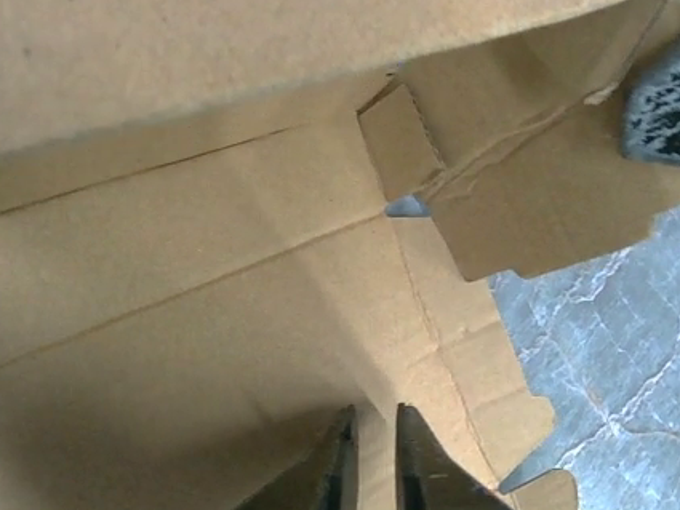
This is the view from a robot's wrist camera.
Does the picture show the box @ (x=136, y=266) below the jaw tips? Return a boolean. False
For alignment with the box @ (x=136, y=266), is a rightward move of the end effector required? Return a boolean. False
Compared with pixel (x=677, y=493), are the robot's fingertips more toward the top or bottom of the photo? Top
